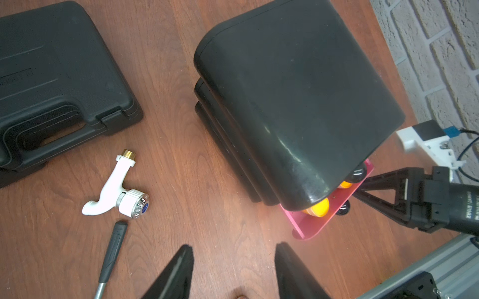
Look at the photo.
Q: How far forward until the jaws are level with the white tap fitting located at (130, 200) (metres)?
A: 0.133 metres
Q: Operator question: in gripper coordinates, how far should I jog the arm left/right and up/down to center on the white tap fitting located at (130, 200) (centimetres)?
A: left: 15.9 centimetres, then down: 8.6 centimetres
